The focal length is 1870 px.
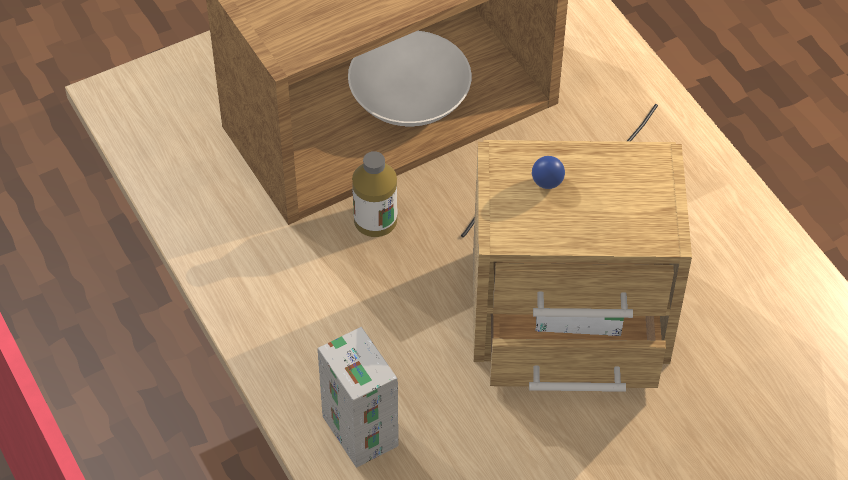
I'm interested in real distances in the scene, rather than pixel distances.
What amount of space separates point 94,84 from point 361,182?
506 mm

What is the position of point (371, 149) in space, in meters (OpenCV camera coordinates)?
(-0.077, -0.133, 2.744)

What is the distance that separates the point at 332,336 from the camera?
2.569 m

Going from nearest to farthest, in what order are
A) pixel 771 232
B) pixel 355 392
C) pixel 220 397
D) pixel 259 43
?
1. pixel 355 392
2. pixel 259 43
3. pixel 771 232
4. pixel 220 397

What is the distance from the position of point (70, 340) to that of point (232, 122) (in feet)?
2.666

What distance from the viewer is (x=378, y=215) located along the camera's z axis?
263.0cm

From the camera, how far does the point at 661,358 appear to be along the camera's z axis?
8.018 ft

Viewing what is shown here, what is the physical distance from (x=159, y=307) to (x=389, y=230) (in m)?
0.866

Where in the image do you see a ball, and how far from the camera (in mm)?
(548, 172), 2377 mm

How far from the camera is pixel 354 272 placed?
2634 millimetres

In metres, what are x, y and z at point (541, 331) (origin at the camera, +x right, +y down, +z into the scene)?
(0.161, 0.125, 2.554)

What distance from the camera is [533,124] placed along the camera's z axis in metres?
2.797

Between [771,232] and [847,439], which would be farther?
[771,232]

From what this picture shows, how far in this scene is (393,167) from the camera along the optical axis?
107.25 inches

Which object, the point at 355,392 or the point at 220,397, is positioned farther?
the point at 220,397

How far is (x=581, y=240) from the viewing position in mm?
2361

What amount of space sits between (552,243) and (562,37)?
17.94 inches

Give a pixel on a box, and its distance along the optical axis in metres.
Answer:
(359,396), 2.314 metres

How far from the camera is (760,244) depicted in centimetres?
266.6
